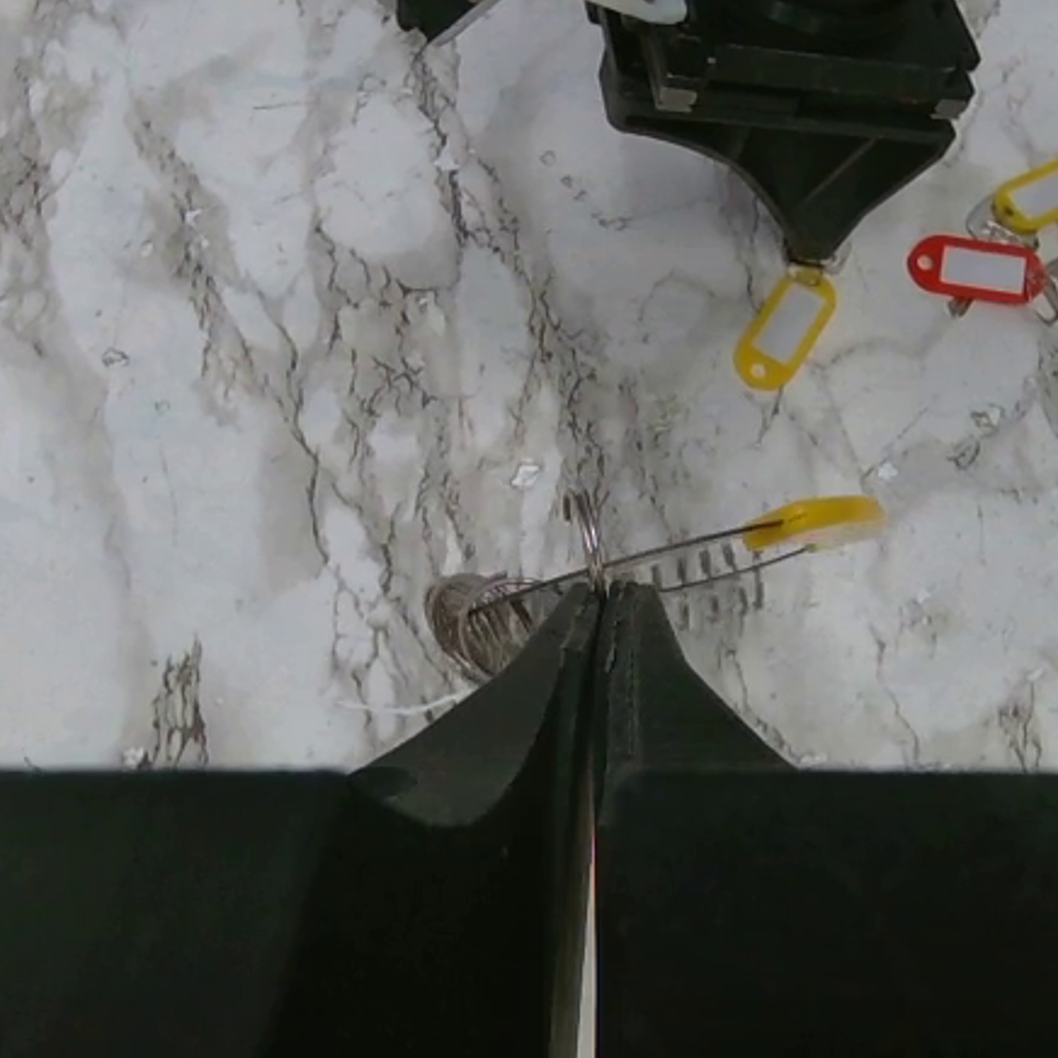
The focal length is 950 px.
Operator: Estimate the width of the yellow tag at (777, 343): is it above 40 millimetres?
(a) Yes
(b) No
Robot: b
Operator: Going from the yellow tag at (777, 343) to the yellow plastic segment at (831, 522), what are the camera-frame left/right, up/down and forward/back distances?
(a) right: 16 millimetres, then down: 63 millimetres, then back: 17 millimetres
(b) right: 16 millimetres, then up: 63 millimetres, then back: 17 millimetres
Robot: a
